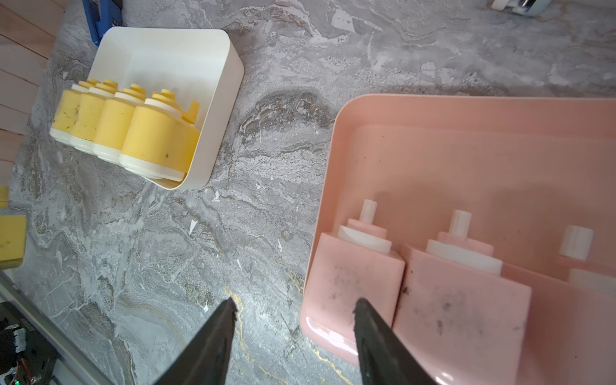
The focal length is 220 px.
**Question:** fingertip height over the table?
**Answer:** The tips are 122 mm up.

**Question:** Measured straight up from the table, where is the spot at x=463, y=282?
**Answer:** Its height is 80 mm.

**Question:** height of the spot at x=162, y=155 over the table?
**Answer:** It's 68 mm up.

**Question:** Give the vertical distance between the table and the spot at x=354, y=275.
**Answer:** It's 81 mm up.

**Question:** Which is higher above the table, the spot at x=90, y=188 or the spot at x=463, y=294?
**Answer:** The spot at x=463, y=294 is higher.

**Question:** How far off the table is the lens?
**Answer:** It's 218 mm up.

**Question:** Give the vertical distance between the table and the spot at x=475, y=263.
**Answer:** It's 76 mm up.

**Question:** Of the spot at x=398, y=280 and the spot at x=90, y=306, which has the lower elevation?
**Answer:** It's the spot at x=90, y=306.

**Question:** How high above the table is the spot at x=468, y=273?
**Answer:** It's 79 mm up.

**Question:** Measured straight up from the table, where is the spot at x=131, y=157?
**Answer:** It's 86 mm up.

